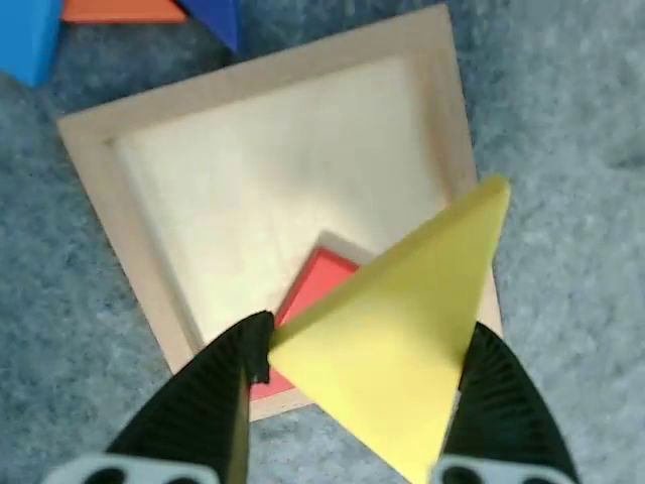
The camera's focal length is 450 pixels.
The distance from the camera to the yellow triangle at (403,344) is 4.2 in.
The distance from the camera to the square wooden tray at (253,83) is 5.4 in.
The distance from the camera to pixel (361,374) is 4.4 in.
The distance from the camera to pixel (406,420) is 4.6 in.
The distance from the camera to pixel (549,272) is 6.9 in.
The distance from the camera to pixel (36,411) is 6.7 in.
